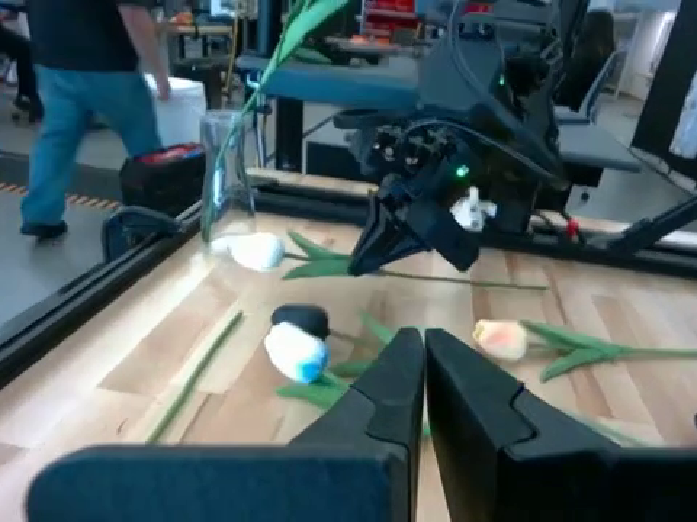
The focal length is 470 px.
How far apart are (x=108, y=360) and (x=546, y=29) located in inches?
17.01

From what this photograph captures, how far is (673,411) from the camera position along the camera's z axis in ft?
1.121

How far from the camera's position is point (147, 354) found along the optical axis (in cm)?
36.1

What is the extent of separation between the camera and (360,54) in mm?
1054

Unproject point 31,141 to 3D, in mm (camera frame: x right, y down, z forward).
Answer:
(-2298, -869, 3568)

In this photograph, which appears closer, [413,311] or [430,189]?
[430,189]

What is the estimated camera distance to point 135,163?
214.4 cm

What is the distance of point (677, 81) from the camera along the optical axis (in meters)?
4.115

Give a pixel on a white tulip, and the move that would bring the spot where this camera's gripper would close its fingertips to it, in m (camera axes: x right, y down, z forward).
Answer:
(250, 253), offset (-0.117, -0.028, 0.381)

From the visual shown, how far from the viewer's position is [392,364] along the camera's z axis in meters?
0.084

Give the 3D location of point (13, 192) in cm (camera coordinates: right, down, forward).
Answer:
(-186.1, -38.3, 274.3)

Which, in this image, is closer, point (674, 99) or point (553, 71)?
point (553, 71)

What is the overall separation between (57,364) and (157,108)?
275.7 cm

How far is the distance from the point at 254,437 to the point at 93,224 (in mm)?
2504

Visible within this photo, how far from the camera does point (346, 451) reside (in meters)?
0.035

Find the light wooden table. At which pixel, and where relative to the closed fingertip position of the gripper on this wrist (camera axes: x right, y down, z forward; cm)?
(639, 313), offset (28.7, 3.6, 36.1)

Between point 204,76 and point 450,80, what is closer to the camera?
point 450,80

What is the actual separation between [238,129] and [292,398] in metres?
0.274

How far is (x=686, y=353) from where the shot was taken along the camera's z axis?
408 mm
